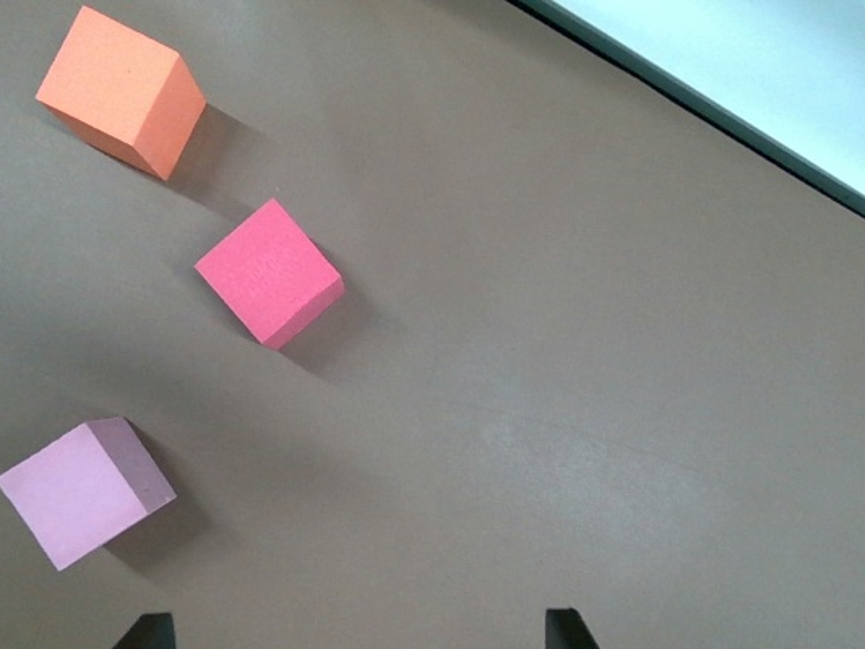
Q1. Which way should a virtual pan shift the view, right or left, so that the purple block at column 94, row 482 drifts toward the edge?
A1. right

Q2. With col = 1 - int(2 * x / width), which index would the orange block at column 119, row 88 get, column 0 or column 1?
A2. column 1

Q3. Should someone behind the camera, looking the same way, grab the purple block at column 94, row 482 with their right or left hand if they want to reach across their body?
A3. right

Q4. Annotating this image, I draw a line starting at the gripper and ending at the orange block at column 119, row 88. Does it head left or right?
A4. left

